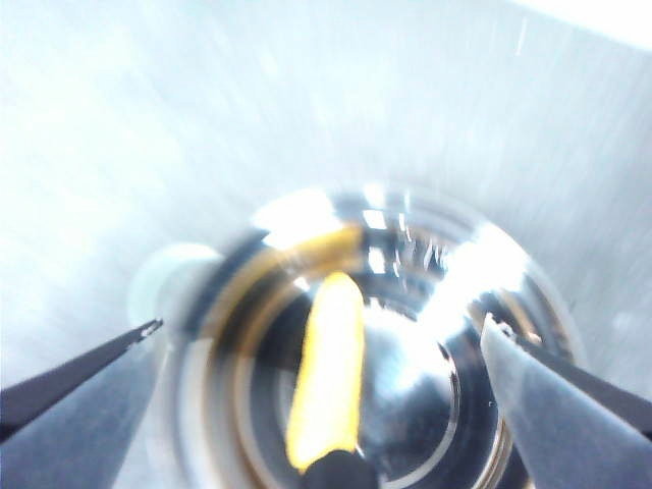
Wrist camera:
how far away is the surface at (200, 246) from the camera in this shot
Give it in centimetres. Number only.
43.0
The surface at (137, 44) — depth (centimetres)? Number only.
51.1
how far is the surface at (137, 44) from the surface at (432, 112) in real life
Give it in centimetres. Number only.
33.3
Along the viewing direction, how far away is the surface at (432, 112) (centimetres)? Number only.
45.1
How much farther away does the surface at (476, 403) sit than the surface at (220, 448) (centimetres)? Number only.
5.6
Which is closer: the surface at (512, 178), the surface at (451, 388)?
surface at (451, 388)
